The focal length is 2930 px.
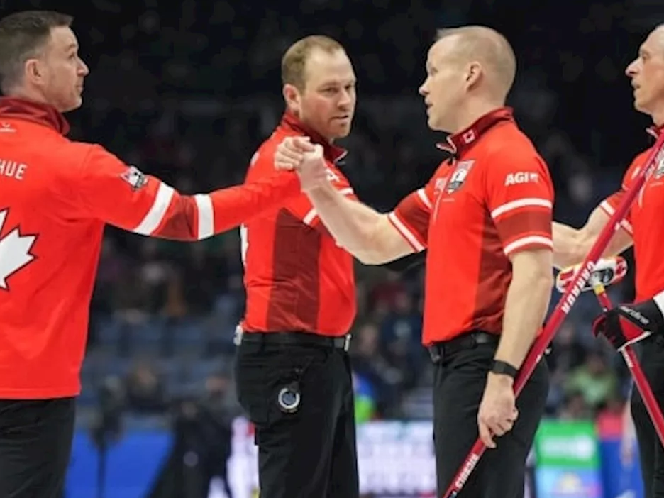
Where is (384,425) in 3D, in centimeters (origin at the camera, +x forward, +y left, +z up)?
(2073, -37, -125)

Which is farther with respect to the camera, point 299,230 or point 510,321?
point 299,230

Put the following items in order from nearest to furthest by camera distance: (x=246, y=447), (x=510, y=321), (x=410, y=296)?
(x=510, y=321), (x=246, y=447), (x=410, y=296)

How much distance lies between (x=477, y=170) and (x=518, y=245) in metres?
0.49

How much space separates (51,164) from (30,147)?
0.15 meters

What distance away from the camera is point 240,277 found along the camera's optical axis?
3063 cm

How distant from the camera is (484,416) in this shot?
8.71 meters

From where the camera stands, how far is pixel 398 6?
35.2 metres

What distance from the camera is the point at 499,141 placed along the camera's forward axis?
9.29 metres

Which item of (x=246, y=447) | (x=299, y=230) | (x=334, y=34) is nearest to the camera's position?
(x=299, y=230)

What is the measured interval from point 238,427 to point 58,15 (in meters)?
11.3

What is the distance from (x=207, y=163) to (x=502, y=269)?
24.4m

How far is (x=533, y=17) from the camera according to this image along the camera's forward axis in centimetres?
3569

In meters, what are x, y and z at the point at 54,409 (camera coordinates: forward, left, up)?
(9.33, 0.89, -0.51)

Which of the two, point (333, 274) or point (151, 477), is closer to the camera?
point (333, 274)

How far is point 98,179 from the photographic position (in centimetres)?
918

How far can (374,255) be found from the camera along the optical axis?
10.7 meters

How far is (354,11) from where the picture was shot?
1368 inches

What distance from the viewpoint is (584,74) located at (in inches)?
1412

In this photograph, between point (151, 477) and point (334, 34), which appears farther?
point (334, 34)

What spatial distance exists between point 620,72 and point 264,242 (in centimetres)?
2509

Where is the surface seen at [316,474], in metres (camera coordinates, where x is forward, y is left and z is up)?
(10.33, 0.06, -0.80)

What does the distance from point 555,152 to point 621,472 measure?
45.8 feet
